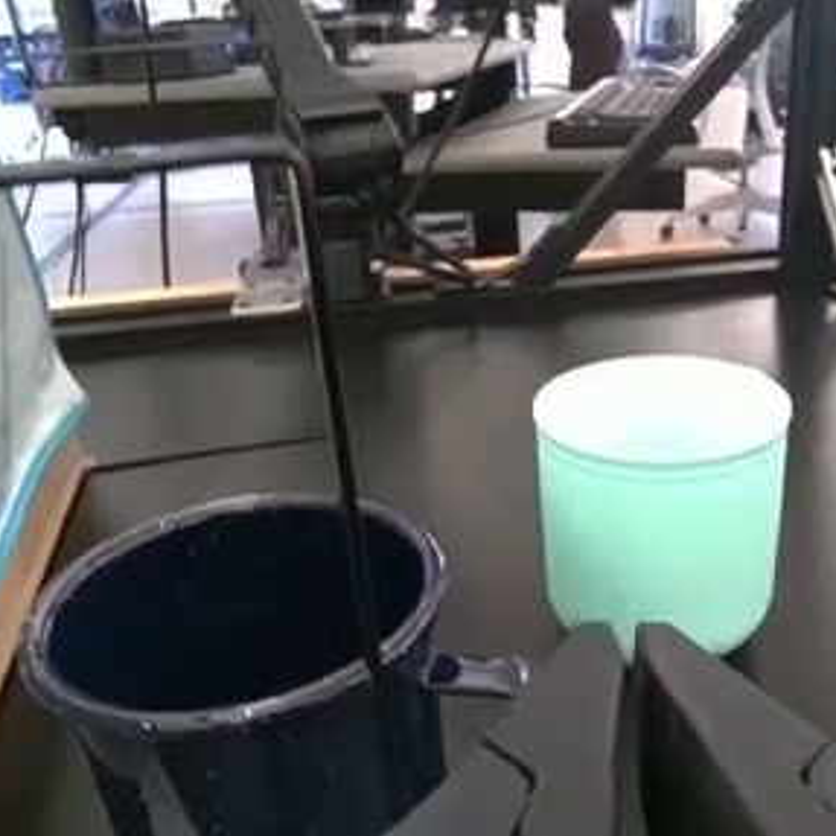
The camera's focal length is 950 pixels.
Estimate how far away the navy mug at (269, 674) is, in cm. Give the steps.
Real size ≈ 9.4 cm
Edge pixels: (94, 777), (446, 572)
Size in pixels = sqrt((446 - 94)^2 + (777 - 572)^2) = 407 px
Depth = focal length * real size / size in pixels = 950 * 9.4 / 407 = 21.9 cm
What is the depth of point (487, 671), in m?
0.24
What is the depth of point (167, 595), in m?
0.27
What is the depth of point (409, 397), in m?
0.57
